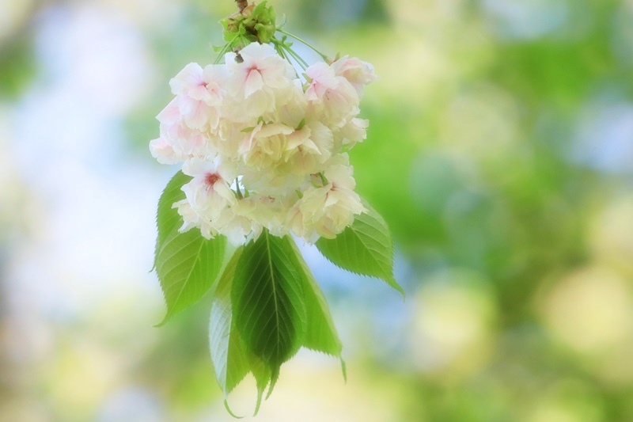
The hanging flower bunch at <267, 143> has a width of 10.4 cm.
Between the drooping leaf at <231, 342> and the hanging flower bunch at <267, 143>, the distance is 11.7 cm.
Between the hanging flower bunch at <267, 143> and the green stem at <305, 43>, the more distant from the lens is the green stem.
